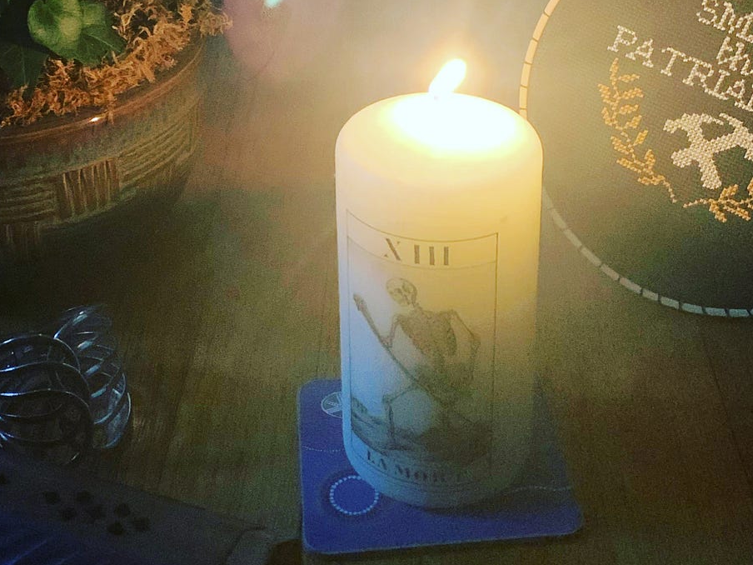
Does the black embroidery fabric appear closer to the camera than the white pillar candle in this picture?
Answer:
no
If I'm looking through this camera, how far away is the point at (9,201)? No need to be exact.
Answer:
63cm
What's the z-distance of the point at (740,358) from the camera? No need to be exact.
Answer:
66cm
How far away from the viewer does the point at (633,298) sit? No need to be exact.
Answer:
69cm
